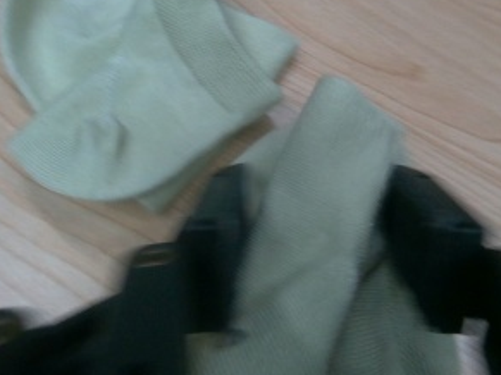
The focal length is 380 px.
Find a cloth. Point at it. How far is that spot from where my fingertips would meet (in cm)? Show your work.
Where the fingertips would meet: pixel (309, 202), depth ~ 11.2 cm
Cloth: pixel (145, 66), depth ~ 11.3 cm
Forward = object depth - fingertip depth = 11.3 - 11.2 = 0.1 cm
Right of the fingertips ~ -5.0 cm
Down from the fingertips ~ -4.1 cm
Total distance = sqrt(forward**2 + right**2 + down**2) = sqrt(0.1**2 + (-5.0)**2 + (-4.1)**2) = 6.5 cm
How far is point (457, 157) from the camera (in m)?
0.129
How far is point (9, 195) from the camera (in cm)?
10.8
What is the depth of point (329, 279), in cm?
8.2
